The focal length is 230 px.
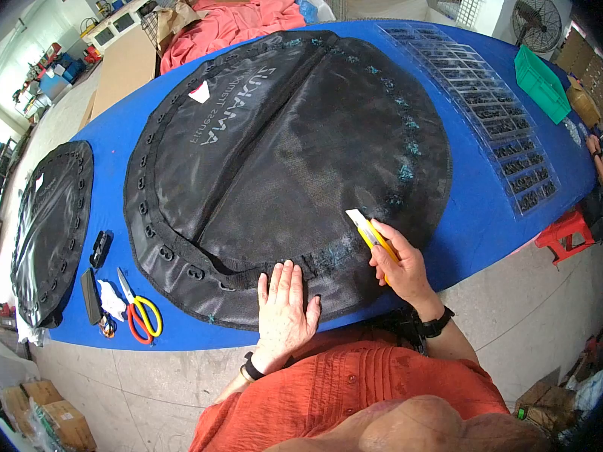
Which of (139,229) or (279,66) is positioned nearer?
(139,229)

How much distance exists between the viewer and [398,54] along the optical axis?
57.5 centimetres

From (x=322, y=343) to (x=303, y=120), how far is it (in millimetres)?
505

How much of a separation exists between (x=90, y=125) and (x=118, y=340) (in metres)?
0.957

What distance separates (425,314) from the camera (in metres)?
0.341

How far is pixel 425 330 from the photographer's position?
0.363 meters

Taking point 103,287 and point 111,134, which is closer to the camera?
point 103,287

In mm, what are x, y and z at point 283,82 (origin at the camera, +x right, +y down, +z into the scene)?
(-46, -395, 551)

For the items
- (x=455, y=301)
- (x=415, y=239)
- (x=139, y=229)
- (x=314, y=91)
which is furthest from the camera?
(x=455, y=301)

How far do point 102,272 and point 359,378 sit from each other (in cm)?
66.4

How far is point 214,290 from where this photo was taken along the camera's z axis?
0.430 metres

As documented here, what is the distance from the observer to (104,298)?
1.406 feet

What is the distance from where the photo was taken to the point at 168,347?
1.317 ft

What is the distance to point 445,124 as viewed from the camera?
485mm

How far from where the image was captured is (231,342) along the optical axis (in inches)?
15.99

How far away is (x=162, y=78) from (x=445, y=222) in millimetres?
1080

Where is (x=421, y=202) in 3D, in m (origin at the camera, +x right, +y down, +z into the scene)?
(0.249, -0.048, 0.433)

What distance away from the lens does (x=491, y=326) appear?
3.005 ft

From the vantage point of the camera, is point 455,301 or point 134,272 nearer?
point 134,272

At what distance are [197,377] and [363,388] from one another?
1227mm

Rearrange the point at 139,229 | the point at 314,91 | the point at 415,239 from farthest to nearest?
the point at 314,91 > the point at 139,229 > the point at 415,239

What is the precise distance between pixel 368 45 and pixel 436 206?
23.94 inches

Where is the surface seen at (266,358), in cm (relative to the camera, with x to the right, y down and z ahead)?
(-5.8, 23.2, 35.4)
